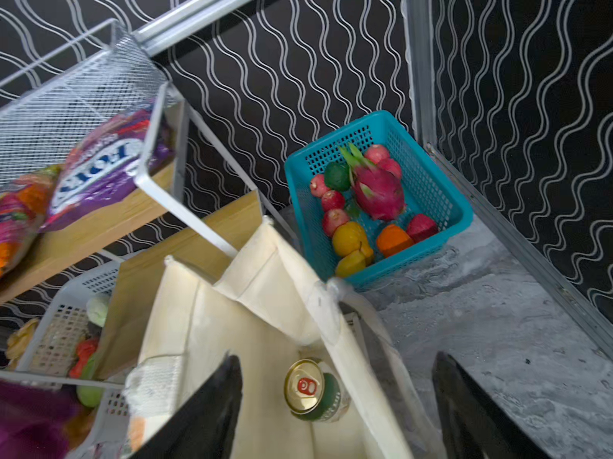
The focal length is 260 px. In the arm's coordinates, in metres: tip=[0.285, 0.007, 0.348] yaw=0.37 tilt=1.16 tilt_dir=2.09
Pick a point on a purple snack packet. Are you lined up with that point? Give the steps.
Purple snack packet: pixel (99, 169)
Spot straight below the gripper: (378, 395)
Offset right in the picture ≈ -0.216 m
Offset up in the picture ≈ 0.160 m
Picture right, in the arm's axes = (cos(yaw), sin(yaw)) = (cos(0.37), sin(0.37)) = (0.932, 0.362)
Picture up, in the arm's axes = (-sin(yaw), cos(yaw)) = (-0.362, 0.932)
Move = offset right · picture right + offset up · picture up = -0.216 · (0.932, 0.362) + 0.160 · (-0.362, 0.932) = (-0.259, 0.071) m
New position = tip + move = (0.285, 0.007) + (-0.259, 0.071) = (0.026, 0.078) m
Length of the move = √((-0.259)² + 0.071²) = 0.269 m
Lined up (within 0.02 m)? 0.269 ≥ 0.02, so no
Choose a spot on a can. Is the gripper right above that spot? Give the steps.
Can: pixel (317, 397)
Spot straight below the gripper: (378, 395)
Offset right in the picture ≈ -0.101 m
Offset up in the picture ≈ 0.016 m
Picture right, in the arm's axes = (cos(yaw), sin(yaw)) = (cos(0.37), sin(0.37)) = (0.932, 0.362)
Picture up, in the arm's axes = (-sin(yaw), cos(yaw)) = (-0.362, 0.932)
Move = offset right · picture right + offset up · picture up = -0.101 · (0.932, 0.362) + 0.016 · (-0.362, 0.932) = (-0.100, -0.022) m
New position = tip + move = (0.285, 0.007) + (-0.100, -0.022) = (0.185, -0.015) m
Length of the move = √((-0.100)² + (-0.022)²) = 0.102 m
Lined up (within 0.02 m)? 0.102 ≥ 0.02, so no
